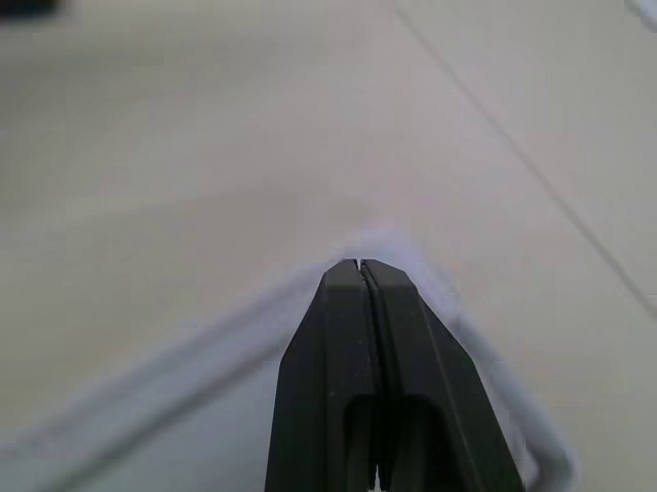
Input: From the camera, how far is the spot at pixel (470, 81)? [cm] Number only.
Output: 20.2
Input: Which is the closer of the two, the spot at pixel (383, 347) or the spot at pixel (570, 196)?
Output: spot at pixel (383, 347)
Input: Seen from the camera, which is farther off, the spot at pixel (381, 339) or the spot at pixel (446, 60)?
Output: spot at pixel (446, 60)
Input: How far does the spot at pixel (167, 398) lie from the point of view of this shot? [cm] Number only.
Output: 9.8
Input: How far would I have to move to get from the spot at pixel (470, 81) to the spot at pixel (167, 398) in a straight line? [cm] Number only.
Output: 19.4
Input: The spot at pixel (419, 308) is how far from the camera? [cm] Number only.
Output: 7.0
